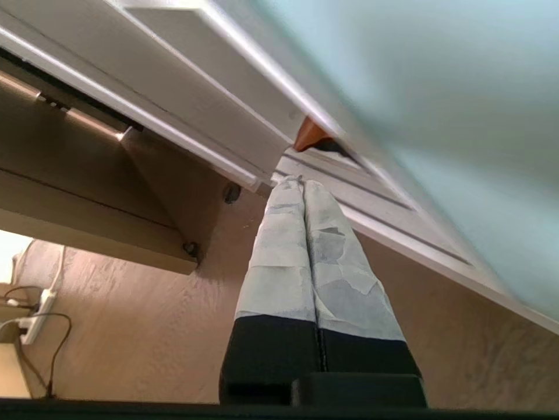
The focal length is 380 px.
Looking through the camera, the surface at (243, 247) is about 94.8 centimetres away.
From the lens, the surface at (527, 255) is about 26.4 centimetres away.
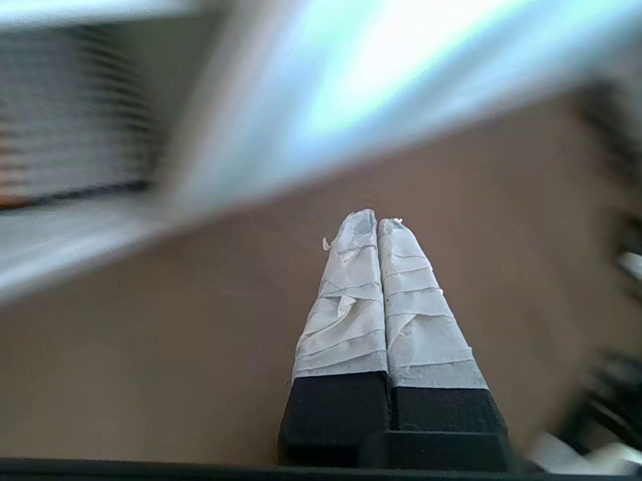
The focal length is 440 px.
Looking through the camera, the surface at (459, 145) is about 142.9 centimetres away.
From the lens, the surface at (281, 39) is about 37.4 centimetres away.
